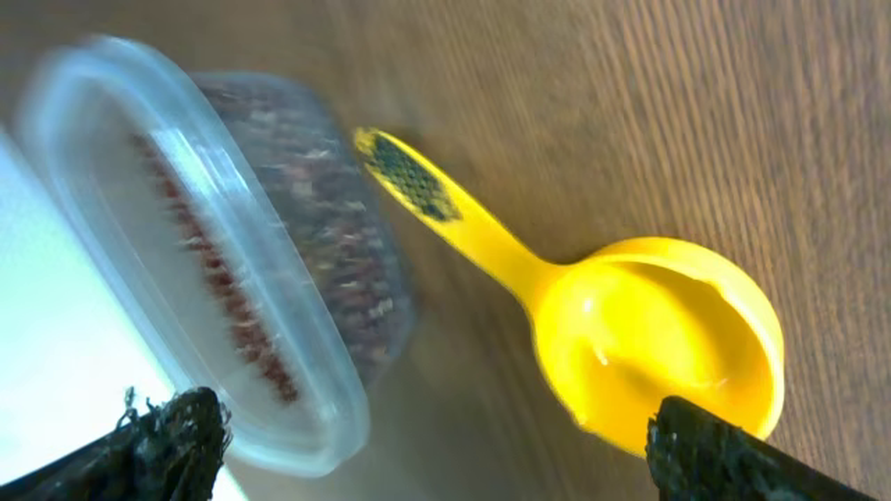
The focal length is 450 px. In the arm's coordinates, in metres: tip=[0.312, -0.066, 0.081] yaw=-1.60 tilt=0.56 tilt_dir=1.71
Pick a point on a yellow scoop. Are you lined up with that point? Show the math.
Yellow scoop: pixel (655, 320)
Spot straight below the gripper: (568, 249)
Offset right in the picture ~ 0.032 m
Offset up in the picture ~ -0.014 m
Picture right, in the arm's axes = (cos(yaw), sin(yaw)) = (cos(-1.60), sin(-1.60)) = (-0.029, -1.000)
Picture up, in the arm's axes = (-sin(yaw), cos(yaw)) = (1.000, -0.029)
Move = offset right * picture right + offset up * picture up = 0.032 * (-0.029, -1.000) + (-0.014) * (1.000, -0.029) = (-0.015, -0.032) m
New position = tip + move = (0.312, -0.066) + (-0.015, -0.032) = (0.297, -0.098) m
Distance to move = sqrt((-0.015)**2 + (-0.032)**2) = 0.035 m
Lined up (within 0.02 m)? 0.035 >= 0.02, so no
